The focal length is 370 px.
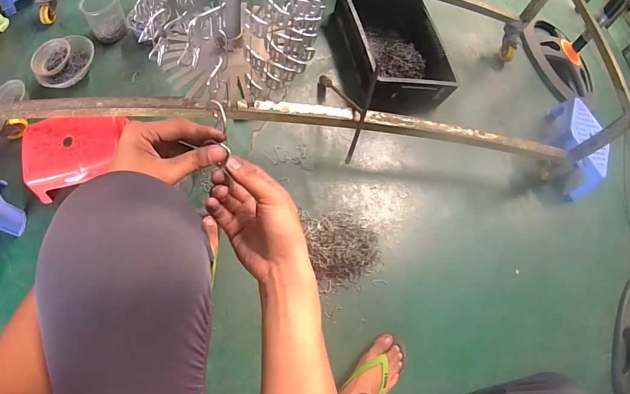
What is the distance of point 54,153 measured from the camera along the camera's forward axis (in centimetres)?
60.5

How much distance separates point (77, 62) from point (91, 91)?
90 millimetres

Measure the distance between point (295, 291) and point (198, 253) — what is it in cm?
17.2

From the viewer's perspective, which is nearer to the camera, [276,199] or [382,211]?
[276,199]

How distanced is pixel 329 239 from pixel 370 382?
297 millimetres

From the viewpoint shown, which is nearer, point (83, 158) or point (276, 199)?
point (276, 199)

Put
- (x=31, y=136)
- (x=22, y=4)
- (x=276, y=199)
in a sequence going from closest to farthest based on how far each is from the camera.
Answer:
1. (x=276, y=199)
2. (x=31, y=136)
3. (x=22, y=4)

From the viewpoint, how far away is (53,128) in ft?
2.033

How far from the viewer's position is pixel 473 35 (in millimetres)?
1097

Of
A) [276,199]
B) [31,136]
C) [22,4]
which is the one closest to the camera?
[276,199]

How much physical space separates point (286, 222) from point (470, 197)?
71.5 cm

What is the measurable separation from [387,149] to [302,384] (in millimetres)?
663

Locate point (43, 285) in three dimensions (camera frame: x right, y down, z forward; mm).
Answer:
(-159, 54, 172)

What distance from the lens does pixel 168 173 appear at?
0.324 m

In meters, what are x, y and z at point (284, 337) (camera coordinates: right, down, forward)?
(-0.026, 0.140, 0.351)

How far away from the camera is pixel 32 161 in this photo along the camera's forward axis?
1.916 ft

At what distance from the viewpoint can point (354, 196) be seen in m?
0.824

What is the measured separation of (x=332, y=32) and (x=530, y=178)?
72.0cm

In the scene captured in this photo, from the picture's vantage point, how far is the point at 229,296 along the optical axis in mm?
683

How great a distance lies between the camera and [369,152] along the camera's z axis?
869 mm

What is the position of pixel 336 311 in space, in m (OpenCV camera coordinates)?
(0.051, 0.231, 0.736)

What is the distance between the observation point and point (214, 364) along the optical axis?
25.64 inches

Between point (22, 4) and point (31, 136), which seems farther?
point (22, 4)
